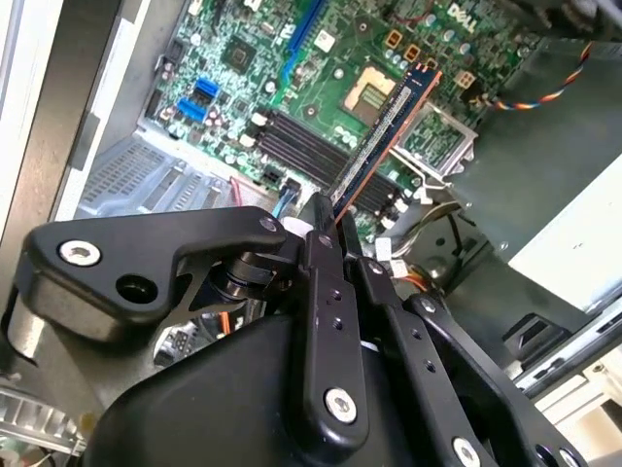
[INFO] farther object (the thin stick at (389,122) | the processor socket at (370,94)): The processor socket.
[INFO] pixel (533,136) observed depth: 27.0 cm.
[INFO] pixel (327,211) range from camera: 14.5 cm.
